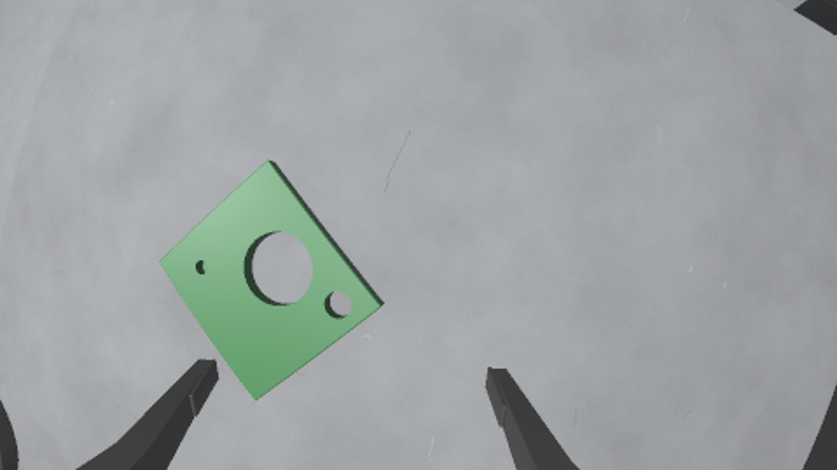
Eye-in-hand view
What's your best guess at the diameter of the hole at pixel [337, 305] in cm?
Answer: 1
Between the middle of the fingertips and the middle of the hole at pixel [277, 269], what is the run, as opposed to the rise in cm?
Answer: 5
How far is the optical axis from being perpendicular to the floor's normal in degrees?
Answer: 86
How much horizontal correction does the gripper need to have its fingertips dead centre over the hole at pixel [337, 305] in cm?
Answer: 2
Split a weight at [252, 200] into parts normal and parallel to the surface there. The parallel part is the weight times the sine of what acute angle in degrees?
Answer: 0
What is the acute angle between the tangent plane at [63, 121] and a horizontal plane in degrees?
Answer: 0
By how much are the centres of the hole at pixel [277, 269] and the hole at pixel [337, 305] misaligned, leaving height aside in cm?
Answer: 3
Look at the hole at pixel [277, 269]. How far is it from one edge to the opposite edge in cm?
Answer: 3
